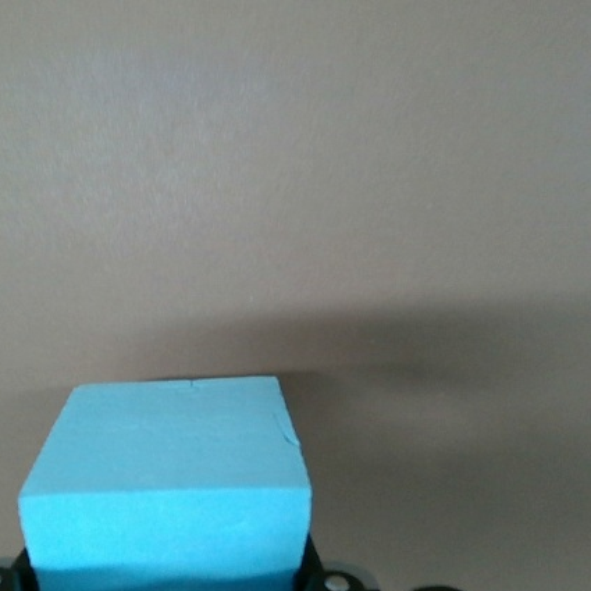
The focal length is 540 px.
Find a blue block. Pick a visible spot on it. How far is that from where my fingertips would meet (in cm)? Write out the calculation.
Where the fingertips would meet: at (180, 531), depth ≈ 16.4 cm
Blue block: at (164, 501), depth ≈ 11.0 cm
Forward = object depth − fingertip depth = 11.0 − 16.4 = -5.4 cm
Right of the fingertips ≈ 0.0 cm
Down from the fingertips ≈ -2.6 cm
Straight-line distance = √(forward² + right² + down²) = √((-5.4)² + 0.0² + (-2.6)²) = 6.0 cm
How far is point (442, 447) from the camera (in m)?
0.201
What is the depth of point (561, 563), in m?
0.202
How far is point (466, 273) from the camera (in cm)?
18.9
